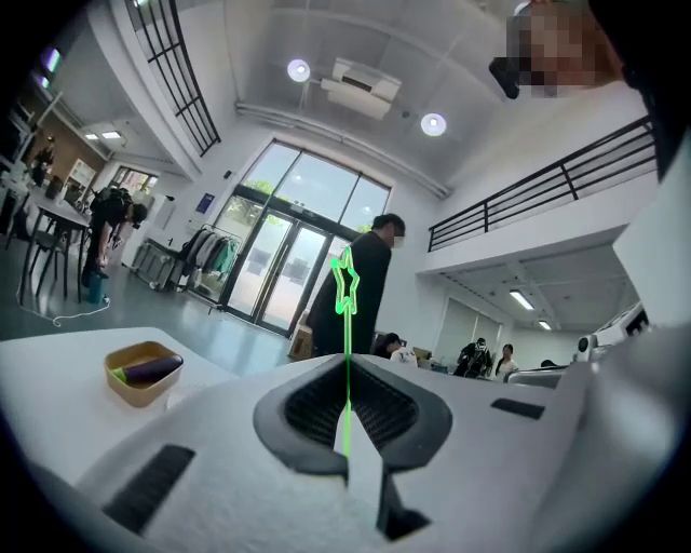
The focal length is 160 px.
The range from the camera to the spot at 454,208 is 3.52 m.
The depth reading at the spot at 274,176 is 3.55 m.
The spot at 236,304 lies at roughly 3.06 m from the camera.
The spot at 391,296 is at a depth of 3.62 m.
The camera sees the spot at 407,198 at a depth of 4.08 m.
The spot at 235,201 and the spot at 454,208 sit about 5.34 m from each other.
